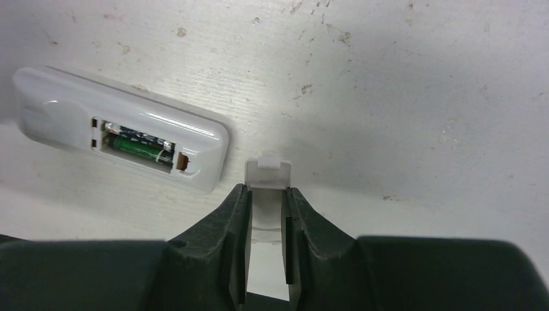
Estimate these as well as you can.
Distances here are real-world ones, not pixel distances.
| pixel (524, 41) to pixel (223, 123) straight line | 16.7 cm |
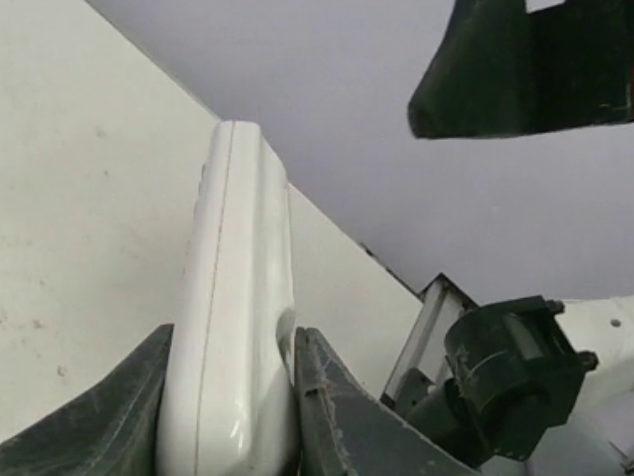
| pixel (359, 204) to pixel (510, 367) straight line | 38.8 cm |
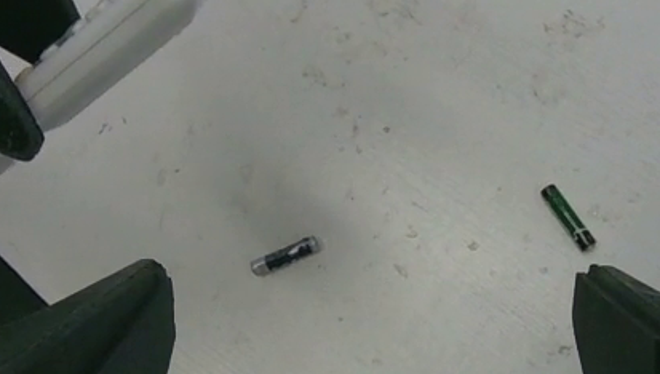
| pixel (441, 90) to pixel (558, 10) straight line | 9.3 cm |
